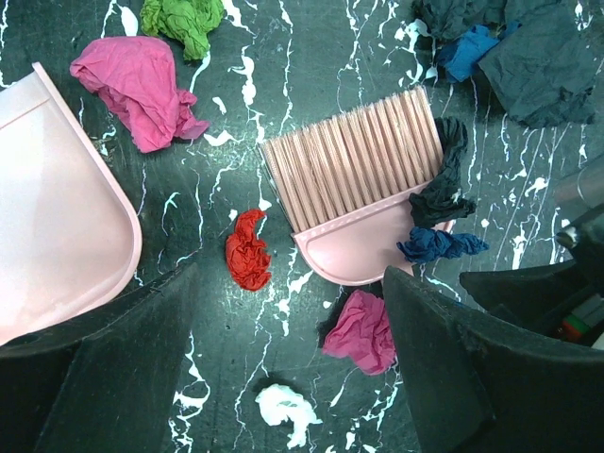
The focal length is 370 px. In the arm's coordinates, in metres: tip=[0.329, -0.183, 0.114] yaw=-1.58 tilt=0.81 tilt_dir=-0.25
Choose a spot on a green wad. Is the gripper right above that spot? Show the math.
Green wad: pixel (184, 21)
Going straight down, the gripper lands at: (258, 245)
Gap right in the image ~ -0.041 m
Gap up in the image ~ 0.125 m
Image right, in the arm's axes = (cos(yaw), sin(yaw)) = (cos(-1.58), sin(-1.58)) = (-0.009, -1.000)
Image up, in the arm's axes = (-sin(yaw), cos(yaw)) = (1.000, -0.009)
Move = gap right * image right + gap up * image up = -0.041 * (-0.009, -1.000) + 0.125 * (1.000, -0.009) = (0.125, 0.040) m
Target = tip + move = (0.329, -0.183) + (0.125, 0.040) = (0.454, -0.143) m
Distance to move = sqrt(0.125**2 + 0.040**2) = 0.131 m
Lined up (within 0.02 m)? 0.131 >= 0.02, so no
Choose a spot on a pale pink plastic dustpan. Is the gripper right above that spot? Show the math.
Pale pink plastic dustpan: pixel (52, 226)
Going straight down, the gripper lands at: (258, 245)
Gap right in the image ~ -0.119 m
Gap up in the image ~ 0.013 m
Image right, in the arm's axes = (cos(yaw), sin(yaw)) = (cos(-1.58), sin(-1.58)) = (-0.009, -1.000)
Image up, in the arm's axes = (-sin(yaw), cos(yaw)) = (1.000, -0.009)
Move = gap right * image right + gap up * image up = -0.119 * (-0.009, -1.000) + 0.013 * (1.000, -0.009) = (0.014, 0.119) m
Target = tip + move = (0.329, -0.183) + (0.014, 0.119) = (0.343, -0.064) m
Distance to move = sqrt(0.014**2 + 0.119**2) = 0.120 m
Lined up (within 0.02 m)? 0.120 >= 0.02, so no
